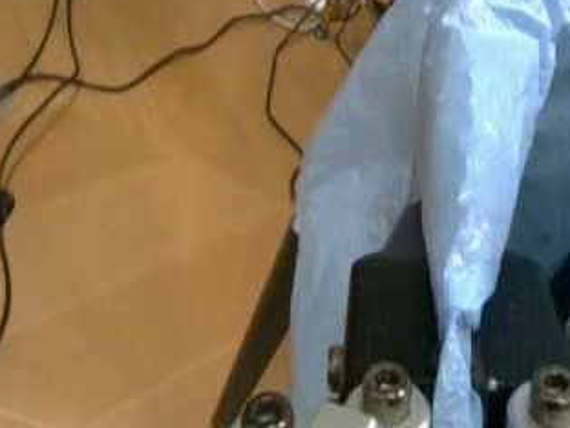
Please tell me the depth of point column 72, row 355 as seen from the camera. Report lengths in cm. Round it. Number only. 86
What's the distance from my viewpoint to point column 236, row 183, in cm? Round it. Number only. 106
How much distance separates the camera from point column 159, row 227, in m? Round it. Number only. 0.98
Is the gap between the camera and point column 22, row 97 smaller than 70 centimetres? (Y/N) N.
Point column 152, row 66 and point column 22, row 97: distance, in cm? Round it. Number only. 21
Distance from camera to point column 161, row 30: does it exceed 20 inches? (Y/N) Y.
